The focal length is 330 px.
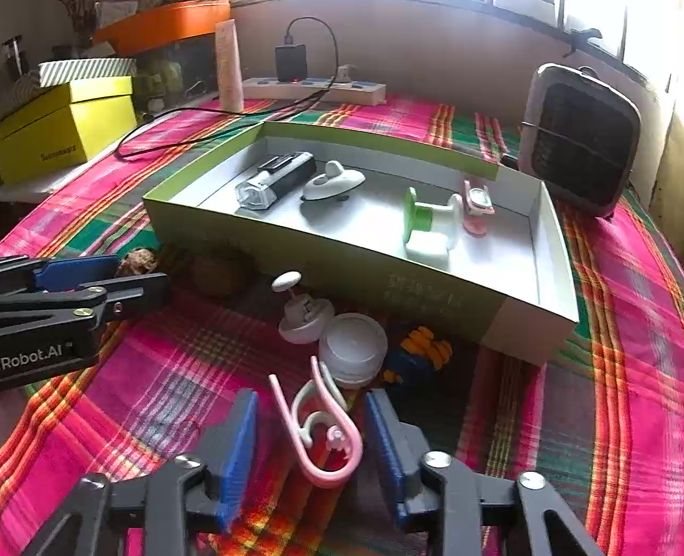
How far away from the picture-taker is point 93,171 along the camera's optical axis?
309 millimetres

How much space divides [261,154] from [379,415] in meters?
0.252

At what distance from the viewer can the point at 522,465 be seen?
4.11 inches

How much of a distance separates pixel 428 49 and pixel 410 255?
0.515 meters

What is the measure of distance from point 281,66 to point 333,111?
0.160 metres

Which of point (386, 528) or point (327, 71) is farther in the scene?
point (327, 71)

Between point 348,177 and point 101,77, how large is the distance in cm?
45.5

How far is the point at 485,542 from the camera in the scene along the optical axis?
8.3 centimetres

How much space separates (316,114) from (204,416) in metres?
0.382

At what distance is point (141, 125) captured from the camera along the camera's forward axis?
400 millimetres

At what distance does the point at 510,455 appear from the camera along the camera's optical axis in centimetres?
10.8

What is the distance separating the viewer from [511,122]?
0.488 metres

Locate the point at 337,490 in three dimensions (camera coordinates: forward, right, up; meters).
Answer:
(0.099, 0.000, -0.075)

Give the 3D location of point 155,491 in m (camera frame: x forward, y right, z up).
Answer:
(0.053, -0.041, -0.047)

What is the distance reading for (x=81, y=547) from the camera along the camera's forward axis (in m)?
0.031

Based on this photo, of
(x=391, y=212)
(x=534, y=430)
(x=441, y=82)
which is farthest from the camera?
(x=441, y=82)

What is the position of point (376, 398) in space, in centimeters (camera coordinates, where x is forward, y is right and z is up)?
(10.5, 1.2, -4.0)

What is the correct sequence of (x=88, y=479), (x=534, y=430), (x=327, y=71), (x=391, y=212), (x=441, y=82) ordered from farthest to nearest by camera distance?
(x=327, y=71) > (x=441, y=82) > (x=391, y=212) > (x=534, y=430) > (x=88, y=479)

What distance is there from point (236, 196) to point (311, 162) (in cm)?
6.6

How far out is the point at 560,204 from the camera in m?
0.261

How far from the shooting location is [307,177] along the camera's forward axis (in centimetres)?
24.2

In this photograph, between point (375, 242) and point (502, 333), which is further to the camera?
point (375, 242)

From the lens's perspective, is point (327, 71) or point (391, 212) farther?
point (327, 71)
